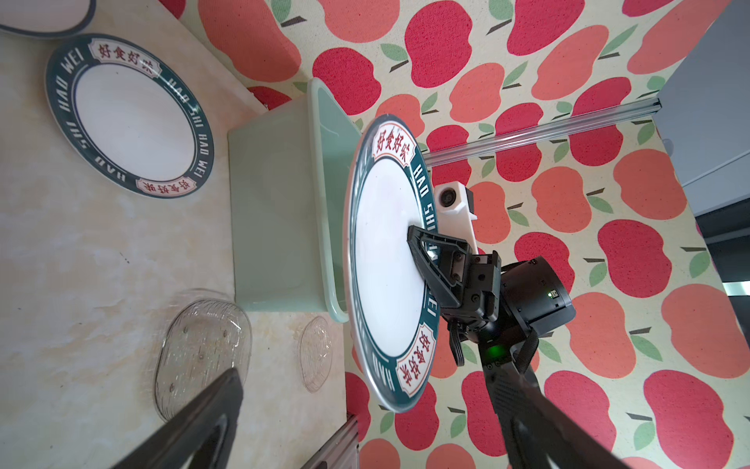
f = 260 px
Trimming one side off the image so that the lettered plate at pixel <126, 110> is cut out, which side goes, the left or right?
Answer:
left
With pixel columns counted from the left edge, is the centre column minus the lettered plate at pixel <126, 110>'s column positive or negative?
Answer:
positive
